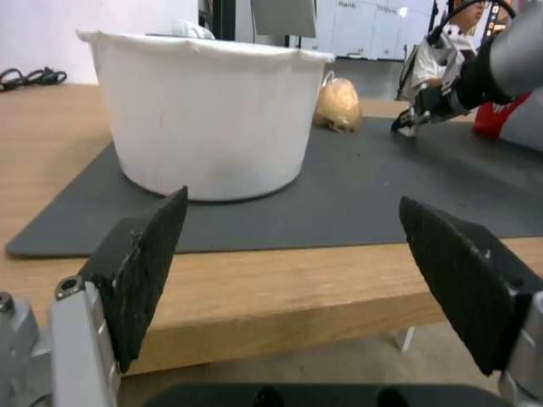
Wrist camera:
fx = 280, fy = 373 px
Prompt: What's the camera's distance to the bowl seen at [210, 113]?
[a] 1670 mm
[b] 188 mm
[c] 806 mm
[d] 389 mm
Response: b

Prompt: Checking: how far is point [235, 63] from the bowl seen at [210, 113]?
[a] 31 mm
[b] 63 mm
[c] 127 mm
[d] 257 mm
Response: a

Prompt: In this picture, how far from the camera is point [99, 310]?
[a] 26 mm
[b] 73 mm
[c] 43 mm
Response: b

Prompt: Depth order question: does point [448, 336] come after point [209, 59] going away from the camera?
[a] Yes
[b] No
Response: a

Prompt: Pick the nearer of point [244, 21] and point [518, 69].
[a] point [518, 69]
[b] point [244, 21]
Response: a

Prompt: From the camera, how far is point [305, 212]?
[a] 229 mm
[b] 118 mm
Response: a

Prompt: I'd like to know the distance between point [99, 310] and point [518, 69].
[a] 276 mm
[b] 415 mm
[c] 184 mm
Response: b

Prompt: How far apart, point to point, are point [305, 212] and point [244, 21]?
[a] 2604 mm
[b] 1537 mm
[c] 4412 mm
Response: a

